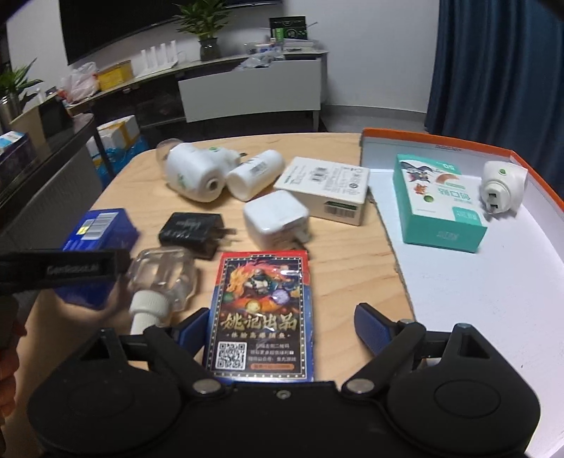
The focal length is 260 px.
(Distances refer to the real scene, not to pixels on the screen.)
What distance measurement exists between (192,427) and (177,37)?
1.58 m

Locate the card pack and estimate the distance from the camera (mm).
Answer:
[262,315], 126 mm

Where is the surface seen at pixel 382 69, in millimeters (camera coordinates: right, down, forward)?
(540, -990, 1135)

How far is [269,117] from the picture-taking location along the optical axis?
1.33 m

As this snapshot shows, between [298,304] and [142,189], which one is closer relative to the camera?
[298,304]

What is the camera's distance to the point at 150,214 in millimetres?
232

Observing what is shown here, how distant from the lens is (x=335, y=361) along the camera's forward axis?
0.13 meters

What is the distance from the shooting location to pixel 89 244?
0.541 ft

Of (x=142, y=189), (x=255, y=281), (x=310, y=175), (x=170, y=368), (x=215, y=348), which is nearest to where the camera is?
(x=170, y=368)

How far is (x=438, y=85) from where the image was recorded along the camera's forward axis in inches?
40.95

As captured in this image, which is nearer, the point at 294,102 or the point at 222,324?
the point at 222,324

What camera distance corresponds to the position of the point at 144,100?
3.305 feet

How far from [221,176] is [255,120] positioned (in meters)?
1.28

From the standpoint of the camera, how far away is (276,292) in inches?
5.35

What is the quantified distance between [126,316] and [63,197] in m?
0.48

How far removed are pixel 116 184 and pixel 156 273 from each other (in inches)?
8.48

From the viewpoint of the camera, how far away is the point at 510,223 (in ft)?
0.67

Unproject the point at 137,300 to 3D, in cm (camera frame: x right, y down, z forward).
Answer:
(-8.9, 3.1, 13.8)
